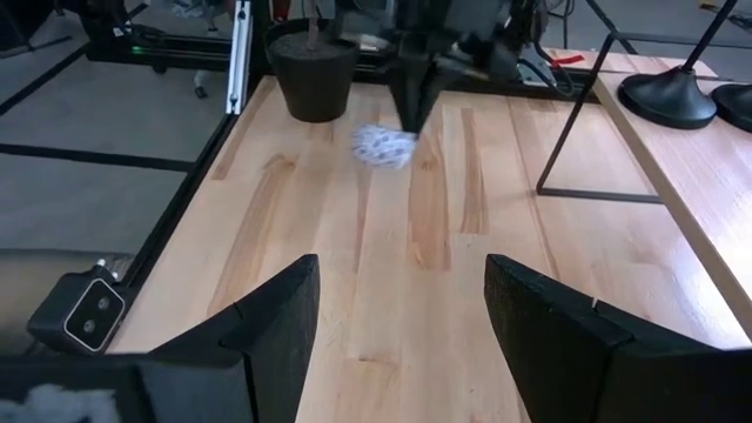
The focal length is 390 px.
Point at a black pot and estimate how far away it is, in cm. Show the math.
Location: (311, 76)
Opposite edges: (279, 82), (357, 50)
Size in pixels = sqrt((357 - 279)**2 + (82 - 50)**2) = 84 px
Physical size ~ 10.3 cm
Distance = focal length * physical size / size in pixels = 390 * 10.3 / 84 = 47.8 cm
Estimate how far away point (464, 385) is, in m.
0.291
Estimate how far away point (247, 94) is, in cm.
54.8
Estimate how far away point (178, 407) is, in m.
0.041
